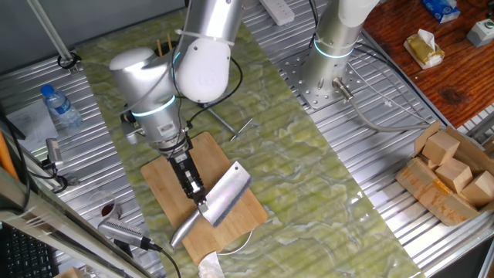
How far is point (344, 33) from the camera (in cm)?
99.5
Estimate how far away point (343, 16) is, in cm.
93.7
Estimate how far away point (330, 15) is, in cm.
97.3
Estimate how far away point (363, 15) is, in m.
0.948
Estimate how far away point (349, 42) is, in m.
1.035
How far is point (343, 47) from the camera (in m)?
1.046
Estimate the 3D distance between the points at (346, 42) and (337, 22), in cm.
8.2
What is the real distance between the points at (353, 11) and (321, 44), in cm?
16.4
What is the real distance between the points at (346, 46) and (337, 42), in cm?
3.7
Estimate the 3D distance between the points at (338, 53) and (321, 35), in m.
0.076
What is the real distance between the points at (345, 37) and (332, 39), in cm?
3.7
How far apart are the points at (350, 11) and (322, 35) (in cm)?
13.6
